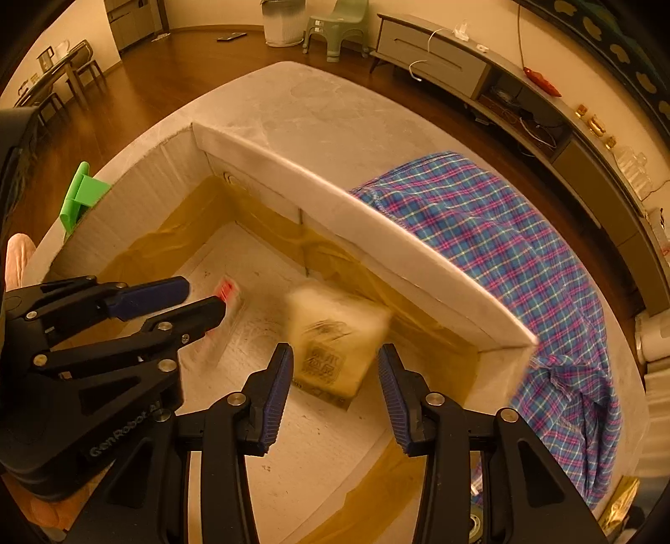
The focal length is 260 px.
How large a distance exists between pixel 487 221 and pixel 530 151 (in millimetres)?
1146

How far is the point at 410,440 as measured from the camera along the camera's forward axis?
0.205ft

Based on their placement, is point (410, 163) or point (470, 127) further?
point (470, 127)

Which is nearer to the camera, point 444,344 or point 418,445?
point 418,445

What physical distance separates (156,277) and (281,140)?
223 mm

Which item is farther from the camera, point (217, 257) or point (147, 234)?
point (217, 257)

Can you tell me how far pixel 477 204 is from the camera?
0.248m

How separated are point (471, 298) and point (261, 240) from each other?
7.12 inches

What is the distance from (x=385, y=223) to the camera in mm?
98

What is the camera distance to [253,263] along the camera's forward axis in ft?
0.715

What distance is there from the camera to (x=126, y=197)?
11.1cm

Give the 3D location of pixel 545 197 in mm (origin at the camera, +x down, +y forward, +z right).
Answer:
(-448, 948, 1086)

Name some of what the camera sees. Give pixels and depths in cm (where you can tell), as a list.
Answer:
- checked cloth [524,234]: 24.2 cm
- tissue pack [335,335]

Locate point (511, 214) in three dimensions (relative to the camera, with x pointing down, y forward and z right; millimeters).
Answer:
(-83, 247, 210)

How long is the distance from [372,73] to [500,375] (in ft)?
5.754

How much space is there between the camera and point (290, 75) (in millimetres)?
359

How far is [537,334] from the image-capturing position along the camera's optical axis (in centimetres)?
20.6

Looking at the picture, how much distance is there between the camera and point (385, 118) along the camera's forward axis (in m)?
0.319
